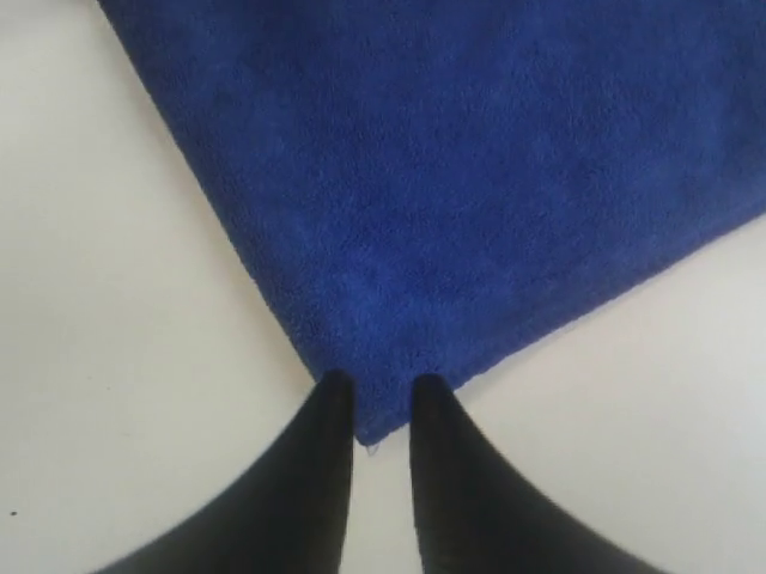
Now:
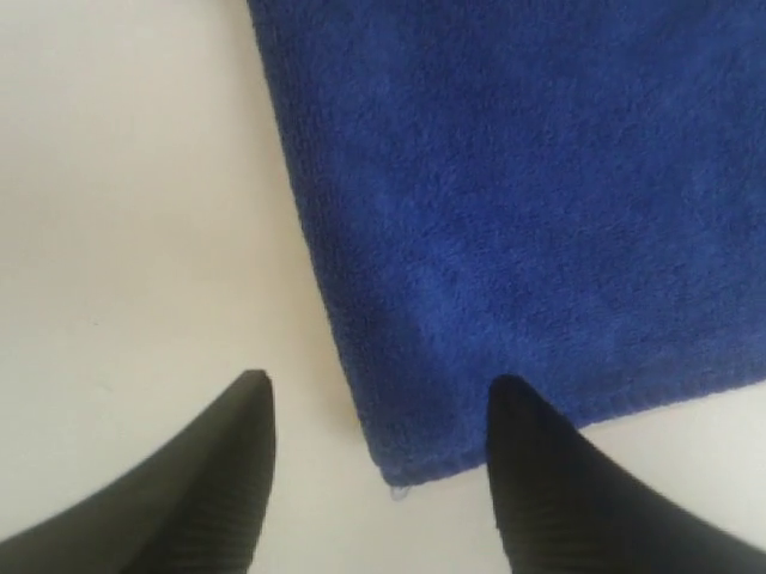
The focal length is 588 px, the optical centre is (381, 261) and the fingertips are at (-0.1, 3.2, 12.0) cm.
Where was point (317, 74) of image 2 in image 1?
[225, 152]
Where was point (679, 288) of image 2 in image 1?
[547, 233]
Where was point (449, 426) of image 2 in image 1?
[393, 385]
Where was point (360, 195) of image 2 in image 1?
[282, 231]
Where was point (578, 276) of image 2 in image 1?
[468, 246]
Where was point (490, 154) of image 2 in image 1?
[374, 174]
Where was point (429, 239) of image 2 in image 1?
[345, 250]
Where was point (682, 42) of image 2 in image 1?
[493, 49]
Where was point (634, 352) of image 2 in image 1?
[528, 292]
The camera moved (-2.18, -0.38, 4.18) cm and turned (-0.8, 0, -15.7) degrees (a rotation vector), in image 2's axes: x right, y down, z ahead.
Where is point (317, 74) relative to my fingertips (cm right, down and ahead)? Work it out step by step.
Same point in image 1: (225, 152)
Lens distortion: small
Without the rotation = (225, 152) rotated by (0.8, 0, 15.7) degrees = (261, 105)
Disparity in x = 261 - 317 = -56 px
Pixels from centre = 261 - 381 = -120 px
Depth = (focal length × move right - pixels from centre × move ahead) / disparity = (588 × (-2.18) - (-120) × 4.18) / (-56) = (-1281.84 - (-501.6)) / (-56) = -780.24 / (-56) = 13.9 cm
Right of the camera = (x - centre x) × depth / focal length = (317 - 381) × 13.9 / 588 = -1.5 cm
Down from the camera = (y - centre y) × depth / focal length = (74 - 261) × 13.9 / 588 = -4.4 cm
From the fingertips = (right, down, depth) - fingertips = (-1.5, -4.4, 13.9) - (-0.1, 3.2, 12.0) = (-1.4, -7.6, 1.9) cm
Between the fingers? no
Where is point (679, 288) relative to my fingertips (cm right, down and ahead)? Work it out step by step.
Same point in image 1: (547, 233)
Lens distortion: small
Without the rotation = (547, 233) rotated by (0.8, 0, 15.7) degrees = (550, 271)
Disparity in x = 550 - 679 = -129 px
Pixels from centre = 550 - 381 = 169 px
Depth = (focal length × move right - pixels from centre × move ahead) / disparity = (588 × (-2.18) - 169 × 4.18) / (-129) = (-1281.84 - 706.42) / (-129) = -1988.26 / (-129) = 15.4 cm
Right of the camera = (x - centre x) × depth / focal length = (679 - 381) × 15.4 / 588 = 7.8 cm
Down from the camera = (y - centre y) × depth / focal length = (288 - 261) × 15.4 / 588 = 0.7 cm
From the fingertips = (right, down, depth) - fingertips = (7.8, 0.7, 15.4) - (-0.1, 3.2, 12.0) = (7.9, -2.5, 3.4) cm
Between the fingers? no
